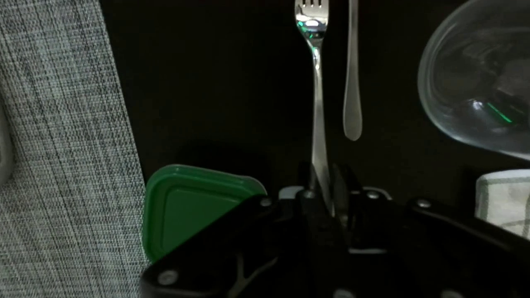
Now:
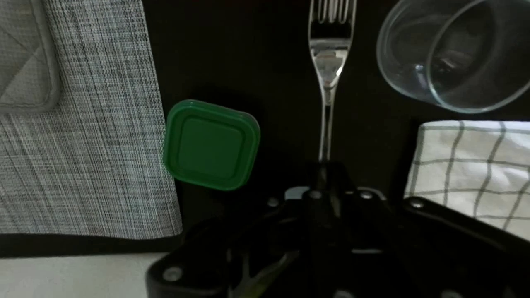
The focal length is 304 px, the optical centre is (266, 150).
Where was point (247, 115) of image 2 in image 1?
[250, 179]
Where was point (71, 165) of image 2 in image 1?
[31, 252]
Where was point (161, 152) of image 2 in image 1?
[142, 230]
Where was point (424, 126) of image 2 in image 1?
[485, 179]
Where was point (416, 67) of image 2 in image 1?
[473, 104]
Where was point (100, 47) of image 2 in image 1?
[61, 104]
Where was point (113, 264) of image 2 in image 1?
out of view
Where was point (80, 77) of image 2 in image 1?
[38, 142]
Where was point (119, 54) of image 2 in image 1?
[85, 111]
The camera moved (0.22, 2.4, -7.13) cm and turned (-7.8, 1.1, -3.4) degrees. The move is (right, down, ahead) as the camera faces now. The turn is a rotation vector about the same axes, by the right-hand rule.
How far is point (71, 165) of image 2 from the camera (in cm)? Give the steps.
In image 1: (31, 252)
Lens distortion: small
Corrected for the turn = (31, 252) rotated by (7.8, -1.1, 3.4) degrees = (25, 195)
Disparity in x = 25 - 71 = -46 px
Pixels from centre = 25 - 266 = -241 px
Depth = (focal length * move right - pixels from centre * move ahead) / disparity = (304 * 0.22 - (-241) * (-7.13)) / (-46) = (66.88 - 1718.33) / (-46) = -1651.45 / (-46) = 35.9 cm
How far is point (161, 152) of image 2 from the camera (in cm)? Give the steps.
In image 1: (142, 230)
Lens distortion: small
Corrected for the turn = (142, 230) rotated by (7.8, -1.1, 3.4) degrees = (135, 180)
Disparity in y = 180 - 152 = 28 px
Pixels from centre = 180 - 150 = 30 px
Depth = (focal length * move down - pixels from centre * move ahead) / disparity = (304 * 2.4 - 30 * (-7.13)) / 28 = (729.6 - (-213.9)) / 28 = 943.5 / 28 = 33.7 cm
